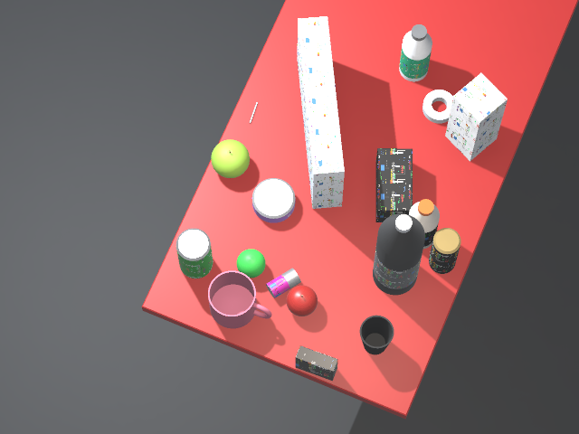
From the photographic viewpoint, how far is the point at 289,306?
3.696 meters

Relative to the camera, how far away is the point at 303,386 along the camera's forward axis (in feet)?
15.049

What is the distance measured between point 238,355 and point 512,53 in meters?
1.127

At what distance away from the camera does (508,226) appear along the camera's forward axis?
15.484 ft

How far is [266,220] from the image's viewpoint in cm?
377.9

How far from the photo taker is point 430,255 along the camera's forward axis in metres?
3.722

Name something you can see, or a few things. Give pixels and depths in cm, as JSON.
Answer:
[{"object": "box", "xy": [475, 117], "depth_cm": 364.0}, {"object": "can", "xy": [273, 200], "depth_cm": 377.1}]

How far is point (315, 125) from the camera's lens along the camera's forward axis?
11.962 feet

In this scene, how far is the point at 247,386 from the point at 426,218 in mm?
1090

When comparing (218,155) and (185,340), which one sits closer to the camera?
(218,155)

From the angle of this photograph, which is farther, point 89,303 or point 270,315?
point 89,303

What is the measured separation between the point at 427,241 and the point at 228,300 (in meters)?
0.405

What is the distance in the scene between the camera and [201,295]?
3744mm

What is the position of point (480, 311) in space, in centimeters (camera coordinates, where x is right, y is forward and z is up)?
(46.5, 464.8, -23.0)

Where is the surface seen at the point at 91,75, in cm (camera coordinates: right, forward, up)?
(-50.1, 485.2, 35.9)

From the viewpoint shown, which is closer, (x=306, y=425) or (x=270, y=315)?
(x=270, y=315)

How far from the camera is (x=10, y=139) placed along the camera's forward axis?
4795 millimetres

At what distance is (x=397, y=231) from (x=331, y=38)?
0.603 meters
